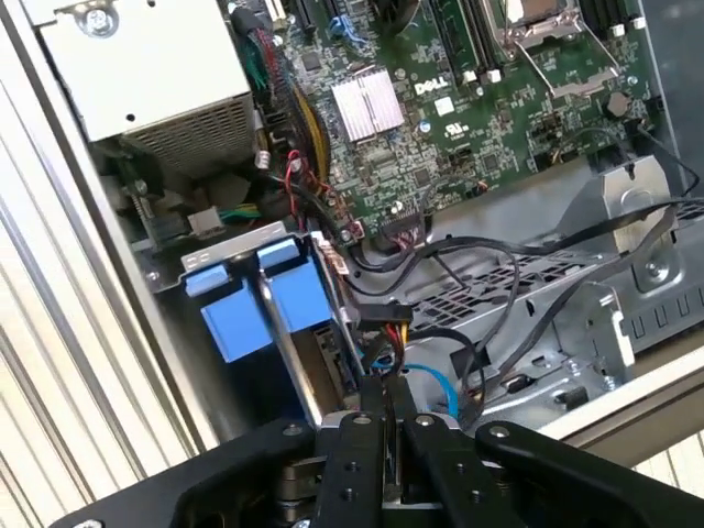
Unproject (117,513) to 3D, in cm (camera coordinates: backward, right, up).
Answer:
(-7.9, -4.3, -4.5)

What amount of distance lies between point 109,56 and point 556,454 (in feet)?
0.63

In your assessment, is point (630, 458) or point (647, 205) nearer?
point (630, 458)

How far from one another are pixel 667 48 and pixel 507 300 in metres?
0.27

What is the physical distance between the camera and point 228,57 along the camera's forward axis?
0.547ft

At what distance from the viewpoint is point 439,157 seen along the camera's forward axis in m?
0.34

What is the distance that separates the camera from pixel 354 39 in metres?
0.30

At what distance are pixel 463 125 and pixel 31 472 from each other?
0.43 meters

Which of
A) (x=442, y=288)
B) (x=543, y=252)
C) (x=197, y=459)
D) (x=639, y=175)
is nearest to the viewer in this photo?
(x=197, y=459)

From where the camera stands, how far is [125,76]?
161 mm

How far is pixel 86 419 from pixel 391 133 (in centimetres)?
32.2

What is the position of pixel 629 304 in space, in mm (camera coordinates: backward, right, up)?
(-287, 185, -23)

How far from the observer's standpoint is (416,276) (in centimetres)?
35.5

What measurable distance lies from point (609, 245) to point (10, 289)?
0.42m

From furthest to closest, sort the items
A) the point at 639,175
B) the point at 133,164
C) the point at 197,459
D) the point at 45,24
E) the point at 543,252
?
1. the point at 543,252
2. the point at 639,175
3. the point at 133,164
4. the point at 45,24
5. the point at 197,459

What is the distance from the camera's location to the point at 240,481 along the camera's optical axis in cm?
9.5

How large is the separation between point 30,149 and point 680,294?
0.47m

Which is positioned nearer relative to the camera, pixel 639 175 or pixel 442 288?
pixel 639 175

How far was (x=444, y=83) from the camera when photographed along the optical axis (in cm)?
33.6

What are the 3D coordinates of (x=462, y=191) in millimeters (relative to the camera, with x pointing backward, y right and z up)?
(-345, 87, 61)

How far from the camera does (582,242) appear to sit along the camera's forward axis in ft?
0.99

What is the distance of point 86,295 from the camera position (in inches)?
12.78

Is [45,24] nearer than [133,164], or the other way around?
[45,24]
